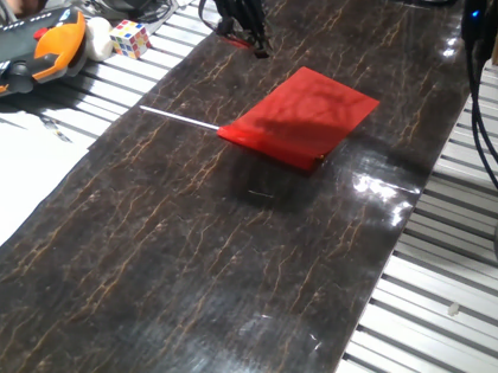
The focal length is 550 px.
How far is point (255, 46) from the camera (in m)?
0.80
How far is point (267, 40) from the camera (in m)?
0.82
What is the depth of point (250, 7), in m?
0.78
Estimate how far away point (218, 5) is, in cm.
72.9
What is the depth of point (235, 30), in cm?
74.1
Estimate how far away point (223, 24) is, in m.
0.73
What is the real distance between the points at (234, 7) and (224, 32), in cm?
3.9
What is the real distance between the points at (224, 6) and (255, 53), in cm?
10.4
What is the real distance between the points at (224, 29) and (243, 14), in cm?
4.2
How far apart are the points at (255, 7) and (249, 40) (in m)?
0.05
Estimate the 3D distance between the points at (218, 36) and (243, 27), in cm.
5.0
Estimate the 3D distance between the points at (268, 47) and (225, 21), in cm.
10.7
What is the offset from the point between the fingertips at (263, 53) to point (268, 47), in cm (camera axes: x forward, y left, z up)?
-0.4, -0.8, 0.8
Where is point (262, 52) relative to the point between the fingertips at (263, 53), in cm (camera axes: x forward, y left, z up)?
-1.7, 0.0, -0.2
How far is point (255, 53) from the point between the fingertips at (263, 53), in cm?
2.1
